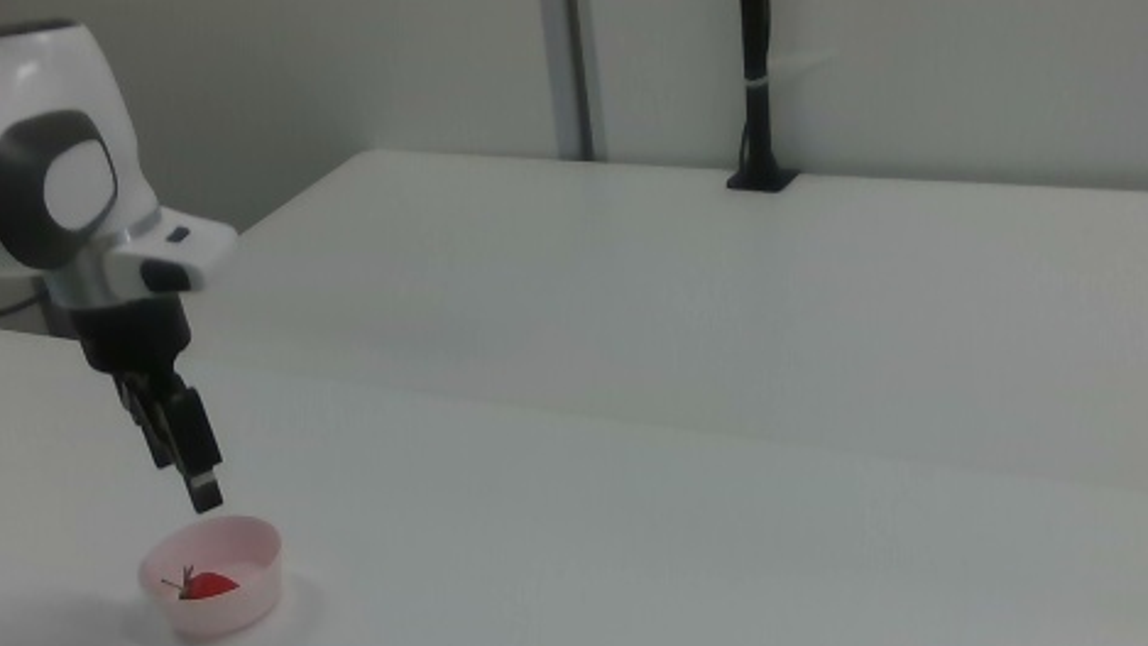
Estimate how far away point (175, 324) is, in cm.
104.4
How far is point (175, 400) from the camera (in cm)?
102.5
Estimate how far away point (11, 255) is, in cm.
88.4
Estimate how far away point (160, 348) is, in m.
1.037
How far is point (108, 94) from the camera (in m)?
0.959
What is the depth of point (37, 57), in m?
0.914
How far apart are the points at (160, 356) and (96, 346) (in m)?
0.043
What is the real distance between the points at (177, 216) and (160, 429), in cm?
15.2
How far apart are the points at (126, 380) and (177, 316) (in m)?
0.072
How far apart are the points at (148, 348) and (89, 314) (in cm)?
4.6
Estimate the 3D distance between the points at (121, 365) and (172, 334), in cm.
4.2
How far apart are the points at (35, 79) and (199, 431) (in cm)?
25.7
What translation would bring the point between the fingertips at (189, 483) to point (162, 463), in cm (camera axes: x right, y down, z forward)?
-2.8, -1.5, 2.9
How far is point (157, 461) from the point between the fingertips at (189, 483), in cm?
4.4
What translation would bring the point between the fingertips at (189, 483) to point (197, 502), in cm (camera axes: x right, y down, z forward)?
1.6, 1.4, -4.4
